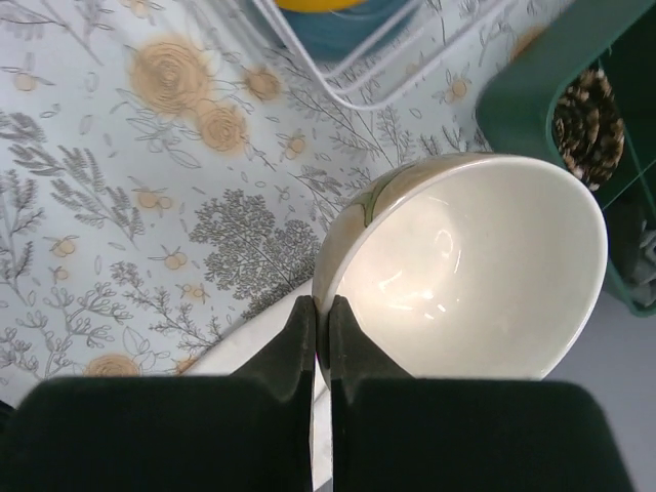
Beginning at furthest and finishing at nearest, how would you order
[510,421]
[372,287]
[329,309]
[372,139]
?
[372,139]
[372,287]
[329,309]
[510,421]

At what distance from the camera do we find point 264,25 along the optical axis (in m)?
0.247

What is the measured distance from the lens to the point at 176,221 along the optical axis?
0.275 metres

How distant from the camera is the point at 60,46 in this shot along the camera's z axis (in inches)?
8.70

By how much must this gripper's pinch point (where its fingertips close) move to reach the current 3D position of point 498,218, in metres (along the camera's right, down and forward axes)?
(0.076, -0.033, 0.026)

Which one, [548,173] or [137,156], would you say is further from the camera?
[137,156]

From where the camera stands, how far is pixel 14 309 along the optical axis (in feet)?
0.869

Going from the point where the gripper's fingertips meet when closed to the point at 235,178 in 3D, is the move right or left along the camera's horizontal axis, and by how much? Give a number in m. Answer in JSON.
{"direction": "left", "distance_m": 0.063}

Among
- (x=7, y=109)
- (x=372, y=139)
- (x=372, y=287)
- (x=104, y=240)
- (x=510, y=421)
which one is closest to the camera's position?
(x=510, y=421)

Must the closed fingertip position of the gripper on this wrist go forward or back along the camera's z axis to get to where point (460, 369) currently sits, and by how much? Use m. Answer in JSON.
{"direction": "forward", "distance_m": 0.034}

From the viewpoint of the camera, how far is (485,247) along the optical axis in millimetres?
186

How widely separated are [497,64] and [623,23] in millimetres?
85

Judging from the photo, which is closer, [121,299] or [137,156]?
[137,156]

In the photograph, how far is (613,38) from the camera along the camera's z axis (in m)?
0.227

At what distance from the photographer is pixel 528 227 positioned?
170 mm

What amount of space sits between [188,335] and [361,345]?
0.249m

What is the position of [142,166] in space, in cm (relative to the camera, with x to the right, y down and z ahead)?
(-11.9, -5.4, 25.6)

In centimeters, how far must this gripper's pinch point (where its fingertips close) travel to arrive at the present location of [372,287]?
4.5

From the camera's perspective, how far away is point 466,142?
31.9cm

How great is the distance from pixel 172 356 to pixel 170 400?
1.011ft

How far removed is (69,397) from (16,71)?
264 millimetres

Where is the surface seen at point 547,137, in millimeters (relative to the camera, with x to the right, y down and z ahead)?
(131, -67, 238)

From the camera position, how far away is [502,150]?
30.9 cm

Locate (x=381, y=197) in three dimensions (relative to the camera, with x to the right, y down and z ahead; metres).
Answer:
(0.017, -0.017, 0.131)

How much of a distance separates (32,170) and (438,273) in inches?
9.53

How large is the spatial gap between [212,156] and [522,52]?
24.2cm

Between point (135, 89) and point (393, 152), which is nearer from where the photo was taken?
point (135, 89)
